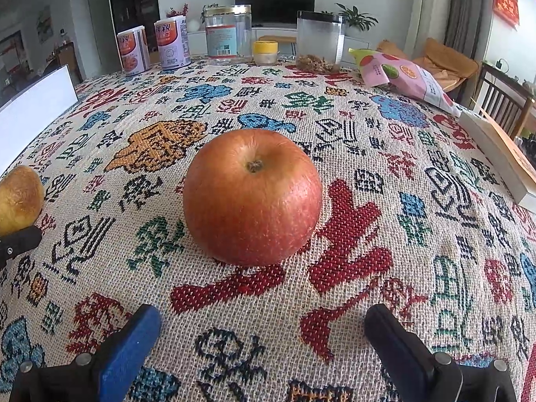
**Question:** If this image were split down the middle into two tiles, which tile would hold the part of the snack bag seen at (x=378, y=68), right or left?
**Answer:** Right

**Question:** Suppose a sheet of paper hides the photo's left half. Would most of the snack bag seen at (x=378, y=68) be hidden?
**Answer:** No

